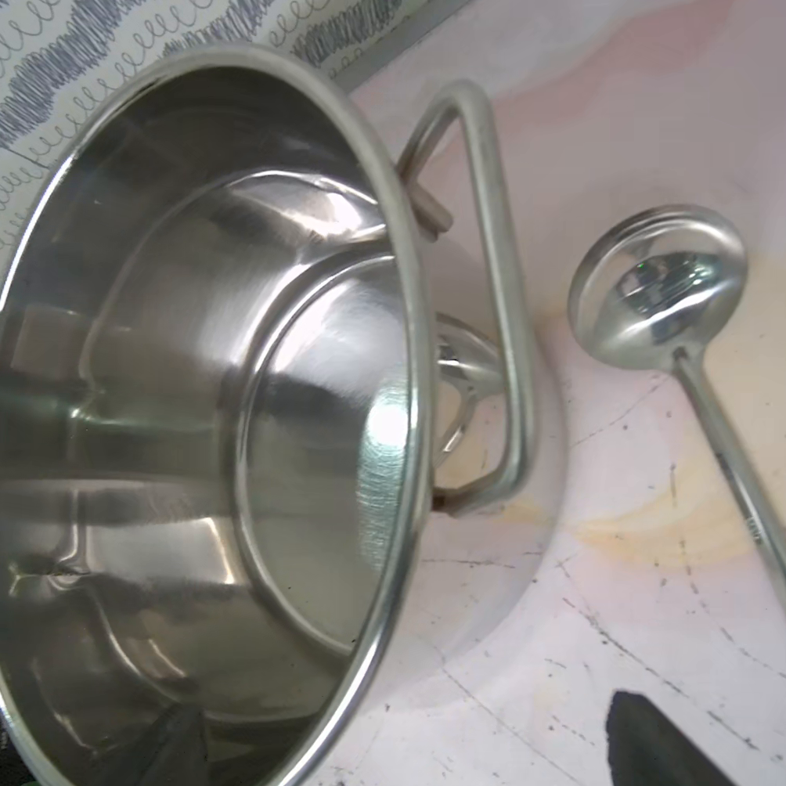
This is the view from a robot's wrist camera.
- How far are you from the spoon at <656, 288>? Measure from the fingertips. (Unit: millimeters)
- 194 mm
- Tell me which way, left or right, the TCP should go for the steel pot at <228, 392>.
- left
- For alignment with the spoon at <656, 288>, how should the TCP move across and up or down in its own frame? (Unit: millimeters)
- right by 105 mm, up by 38 mm
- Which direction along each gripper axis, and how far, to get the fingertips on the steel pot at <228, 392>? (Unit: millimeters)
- left by 129 mm, down by 64 mm, forward by 292 mm
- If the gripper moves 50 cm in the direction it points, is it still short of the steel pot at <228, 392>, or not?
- no
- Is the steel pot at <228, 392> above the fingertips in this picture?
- yes
